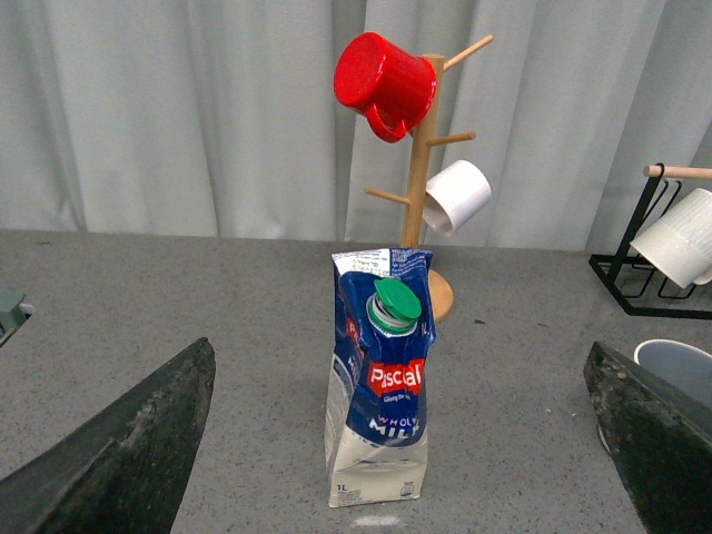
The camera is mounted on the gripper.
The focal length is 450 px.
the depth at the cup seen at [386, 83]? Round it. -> 38 cm
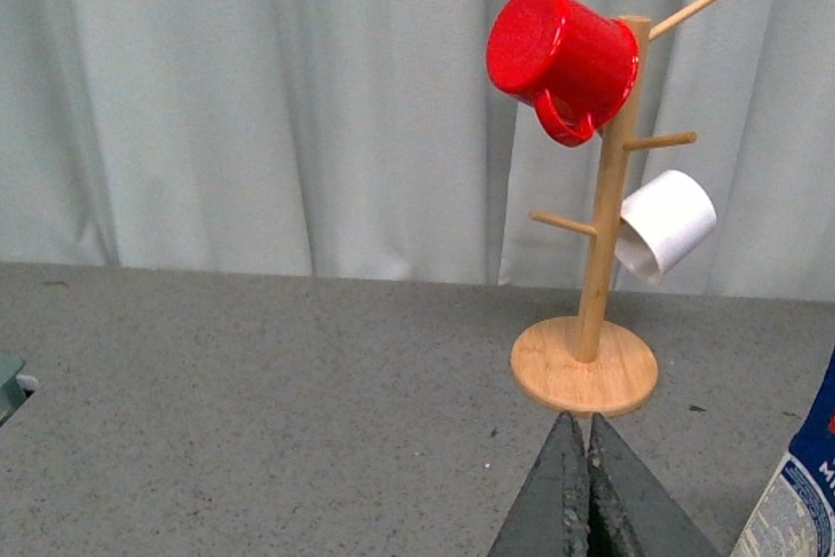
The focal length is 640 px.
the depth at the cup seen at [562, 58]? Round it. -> 37 cm
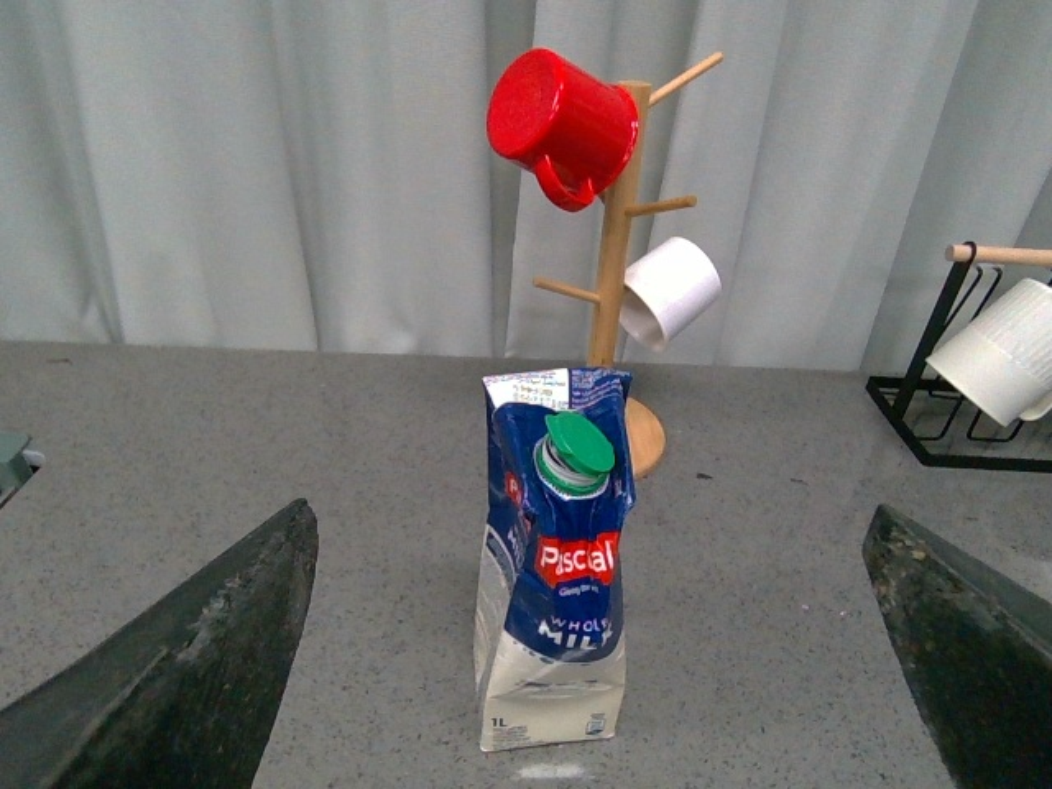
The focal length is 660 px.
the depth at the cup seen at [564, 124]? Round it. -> 38 cm
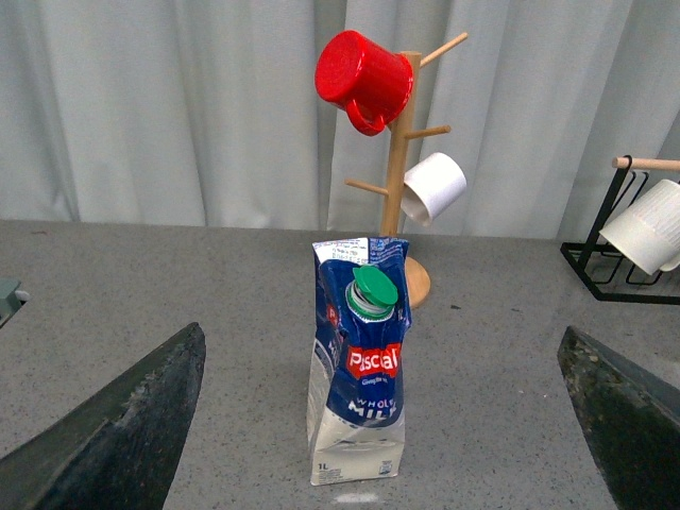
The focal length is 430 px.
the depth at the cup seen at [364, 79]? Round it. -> 38 cm
